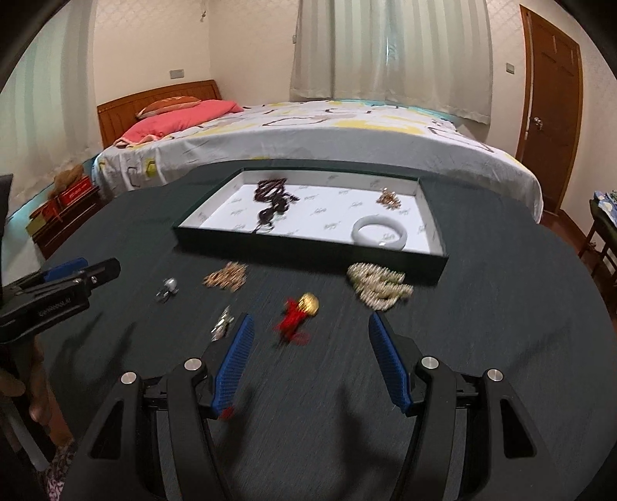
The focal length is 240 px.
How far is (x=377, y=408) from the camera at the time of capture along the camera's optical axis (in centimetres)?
13.5

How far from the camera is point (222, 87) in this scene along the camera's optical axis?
1743 mm

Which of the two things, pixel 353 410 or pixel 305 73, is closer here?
pixel 353 410

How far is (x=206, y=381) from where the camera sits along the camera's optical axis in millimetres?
68

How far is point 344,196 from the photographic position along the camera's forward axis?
0.367m

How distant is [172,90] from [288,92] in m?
0.999

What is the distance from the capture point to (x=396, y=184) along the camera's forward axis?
36.3cm

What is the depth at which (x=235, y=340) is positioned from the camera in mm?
91

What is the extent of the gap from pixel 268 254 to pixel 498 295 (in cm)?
26.0

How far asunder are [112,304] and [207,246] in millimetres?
148

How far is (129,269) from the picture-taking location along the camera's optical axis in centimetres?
25.7

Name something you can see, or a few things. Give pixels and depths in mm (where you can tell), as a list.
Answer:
- red bead necklace (270, 191)
- gold pearl brooch (390, 199): 340 mm
- bed (347, 127): 535 mm
- silver brooch (224, 328)
- black necklace (270, 216)
- dark green tray (309, 251): 234 mm

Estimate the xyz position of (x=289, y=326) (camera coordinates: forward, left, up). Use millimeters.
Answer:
(178, 17, -52)

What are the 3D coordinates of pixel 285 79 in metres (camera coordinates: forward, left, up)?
(1.610, 0.224, 1.545)

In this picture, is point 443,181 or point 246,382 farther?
point 443,181

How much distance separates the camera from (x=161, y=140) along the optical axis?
0.828 meters

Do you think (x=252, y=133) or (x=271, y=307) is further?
(x=252, y=133)

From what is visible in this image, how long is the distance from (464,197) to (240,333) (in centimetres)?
48.0
